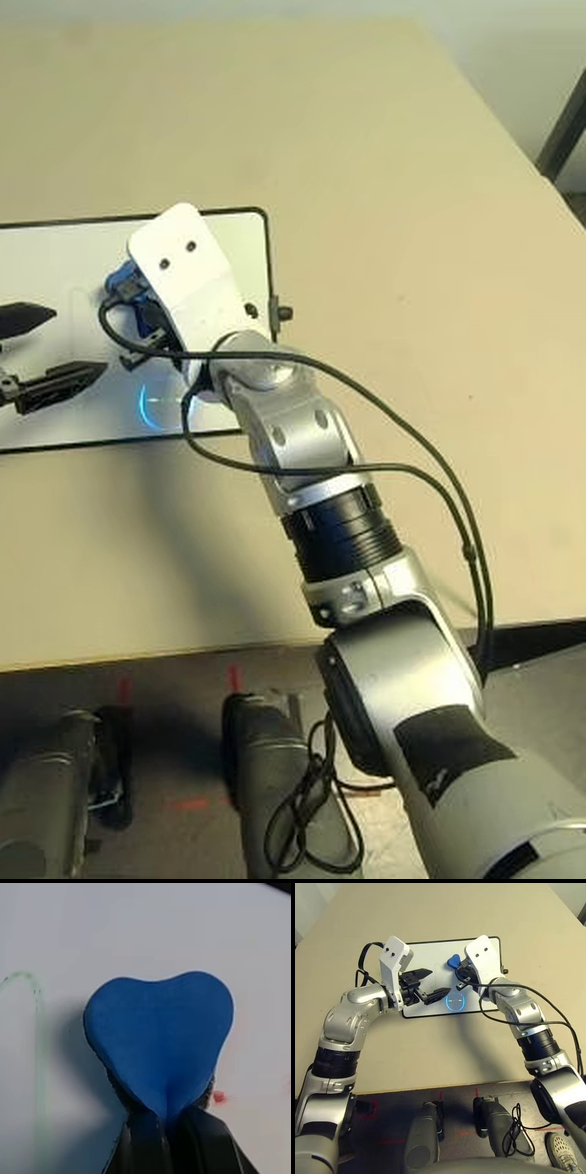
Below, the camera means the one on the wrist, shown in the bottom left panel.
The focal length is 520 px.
<question>How far from the small blue eraser at (157, 1043) is the spot at (155, 995)? Give it in inches.</question>
<answer>0.6 inches.</answer>
<question>Q: distance between the spot at (256, 1140) and the spot at (165, 1102)?
A. 2.2 inches B. 9.1 inches C. 5.7 inches D. 3.6 inches</question>
<answer>A.</answer>
<question>What depth would a depth sensor at the camera report for the spot at (165, 1102)?
A. 7.1 inches B. 3.5 inches C. 10.2 inches D. 5.0 inches</question>
<answer>D.</answer>
<question>So which is further, the small blue eraser at (157, 1043) or the spot at (252, 1029)?
A. the small blue eraser at (157, 1043) B. the spot at (252, 1029)</question>
<answer>B.</answer>
<question>camera to the spot at (162, 998) distance pls
A. 5.7 inches B. 2.8 inches C. 1.4 inches</question>
<answer>A.</answer>
<question>distance camera the spot at (119, 989)
A. 3.3 inches B. 1.8 inches C. 5.7 inches</question>
<answer>C.</answer>
